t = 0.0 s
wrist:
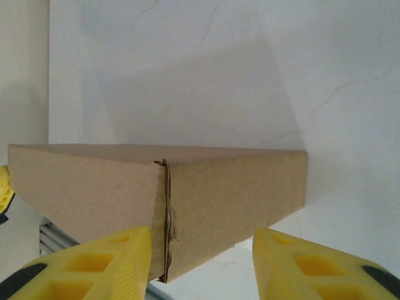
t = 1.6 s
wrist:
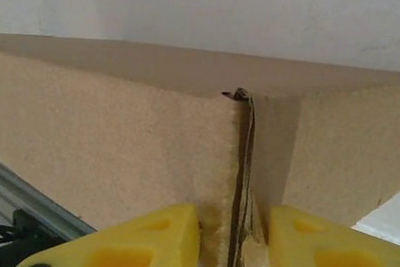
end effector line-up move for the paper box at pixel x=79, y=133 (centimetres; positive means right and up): [-5, +0]
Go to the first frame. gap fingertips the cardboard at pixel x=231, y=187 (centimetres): 4
